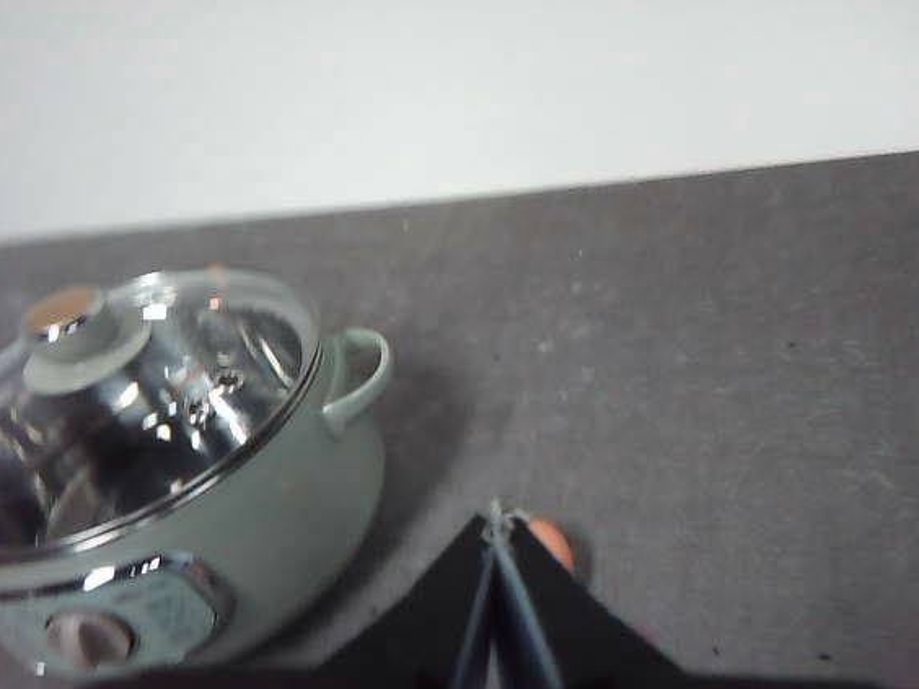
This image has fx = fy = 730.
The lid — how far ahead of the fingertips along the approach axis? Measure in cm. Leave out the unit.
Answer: 34.0
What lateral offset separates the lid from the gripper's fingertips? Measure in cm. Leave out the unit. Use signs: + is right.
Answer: -24.3
